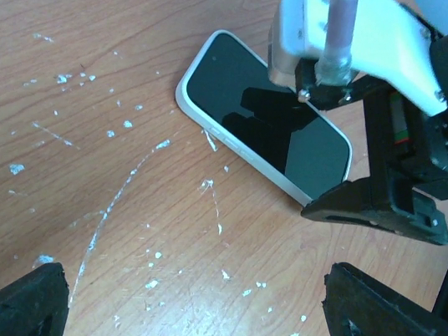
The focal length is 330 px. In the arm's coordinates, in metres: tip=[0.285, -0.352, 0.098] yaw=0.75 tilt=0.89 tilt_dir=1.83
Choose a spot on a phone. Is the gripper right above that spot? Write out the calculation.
Phone: pixel (265, 123)
Spot straight below the gripper: (110, 280)
Error right in the picture ≈ 0.098 m
Error up in the picture ≈ 0.105 m
Picture right, in the arm's axes = (cos(yaw), sin(yaw)) = (cos(0.75), sin(0.75)) = (0.732, 0.682)
Picture up, in the arm's axes = (-sin(yaw), cos(yaw)) = (-0.682, 0.732)
Move = error right × picture right + error up × picture up = 0.098 × (0.732, 0.682) + 0.105 × (-0.682, 0.732) = (0.000, 0.144) m
Goal = tip + move = (0.285, -0.352) + (0.000, 0.144) = (0.285, -0.208) m
Length of the move = √(0.000² + 0.144²) = 0.144 m
Lined up (within 0.02 m)? 0.144 ≥ 0.02, so no
